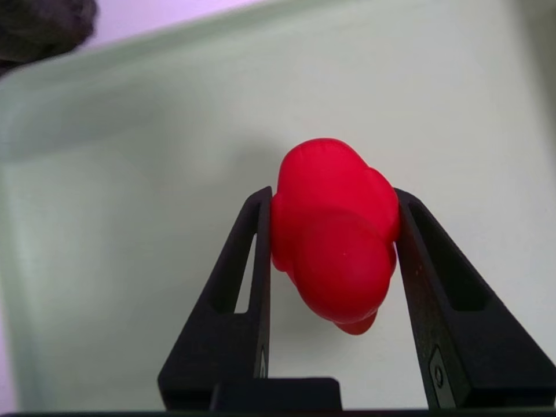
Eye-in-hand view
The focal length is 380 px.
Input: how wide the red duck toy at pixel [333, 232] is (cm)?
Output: 4.2 cm
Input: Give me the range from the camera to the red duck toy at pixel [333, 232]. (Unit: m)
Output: 0.108 m
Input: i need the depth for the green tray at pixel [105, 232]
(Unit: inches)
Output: 7.3 in
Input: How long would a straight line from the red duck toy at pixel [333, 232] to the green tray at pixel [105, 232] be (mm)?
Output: 132 mm
